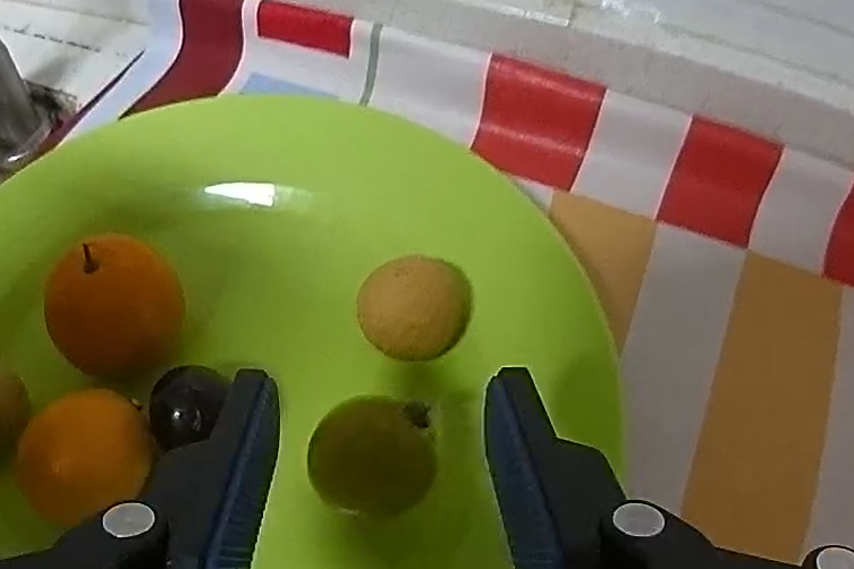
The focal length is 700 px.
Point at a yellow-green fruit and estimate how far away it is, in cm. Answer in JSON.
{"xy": [373, 447], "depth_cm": 14.6}
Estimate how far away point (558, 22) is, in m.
0.23
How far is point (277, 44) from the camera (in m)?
0.27
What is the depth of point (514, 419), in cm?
10.3
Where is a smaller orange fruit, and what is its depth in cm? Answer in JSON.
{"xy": [84, 457], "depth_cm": 14.6}
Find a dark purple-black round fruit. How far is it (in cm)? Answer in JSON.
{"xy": [185, 400], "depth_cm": 15.9}
